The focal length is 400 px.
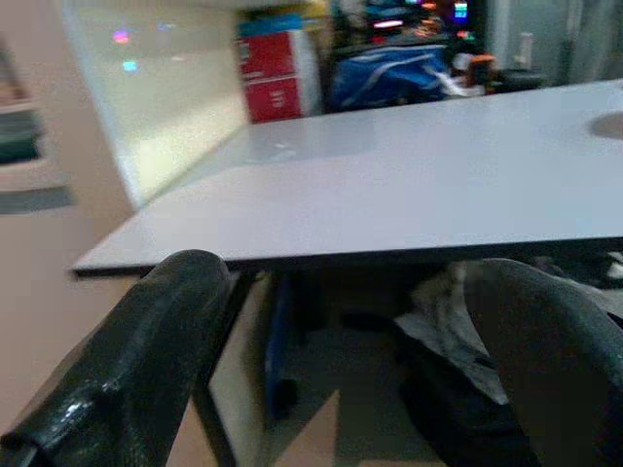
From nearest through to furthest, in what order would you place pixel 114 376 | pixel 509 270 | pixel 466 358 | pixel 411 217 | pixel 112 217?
pixel 114 376 → pixel 509 270 → pixel 411 217 → pixel 112 217 → pixel 466 358

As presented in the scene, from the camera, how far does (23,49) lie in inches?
17.82

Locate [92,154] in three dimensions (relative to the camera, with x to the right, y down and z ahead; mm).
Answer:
(-287, -104, 509)

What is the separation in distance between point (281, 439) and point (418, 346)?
377mm

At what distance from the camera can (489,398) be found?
2.537 ft

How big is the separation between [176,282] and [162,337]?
1.3 cm

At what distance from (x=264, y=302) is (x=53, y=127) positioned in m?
0.583

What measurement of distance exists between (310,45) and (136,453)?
1110 mm

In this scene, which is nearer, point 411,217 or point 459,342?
point 411,217

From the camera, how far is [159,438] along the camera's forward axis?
0.069m

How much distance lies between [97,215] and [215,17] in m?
0.509

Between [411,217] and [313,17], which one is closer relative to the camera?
[411,217]

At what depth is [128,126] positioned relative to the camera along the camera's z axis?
0.514 m

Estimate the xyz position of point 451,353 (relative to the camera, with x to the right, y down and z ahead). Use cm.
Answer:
(28.7, 25.1, 83.7)

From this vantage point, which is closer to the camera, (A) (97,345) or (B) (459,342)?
(A) (97,345)

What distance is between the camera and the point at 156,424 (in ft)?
0.220

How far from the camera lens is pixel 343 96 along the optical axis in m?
1.028

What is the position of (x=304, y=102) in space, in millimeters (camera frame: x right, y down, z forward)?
(-27, -325, 973)

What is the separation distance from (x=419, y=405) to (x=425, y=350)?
0.392ft

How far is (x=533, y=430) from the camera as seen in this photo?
7.6 centimetres

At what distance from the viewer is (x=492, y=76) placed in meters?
0.956

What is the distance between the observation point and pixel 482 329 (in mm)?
96

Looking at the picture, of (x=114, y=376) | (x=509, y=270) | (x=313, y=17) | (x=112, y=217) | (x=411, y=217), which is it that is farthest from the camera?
(x=313, y=17)
